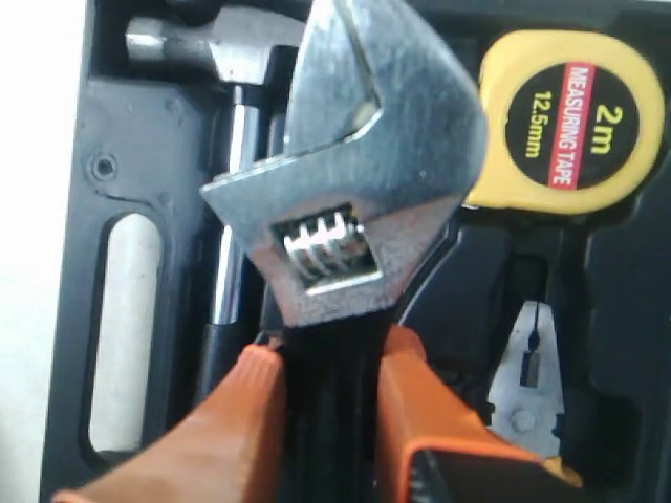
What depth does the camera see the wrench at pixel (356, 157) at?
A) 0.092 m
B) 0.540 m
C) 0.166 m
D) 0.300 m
A
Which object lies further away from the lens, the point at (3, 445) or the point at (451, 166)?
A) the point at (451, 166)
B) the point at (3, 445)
B
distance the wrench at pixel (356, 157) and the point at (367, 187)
0.006 m
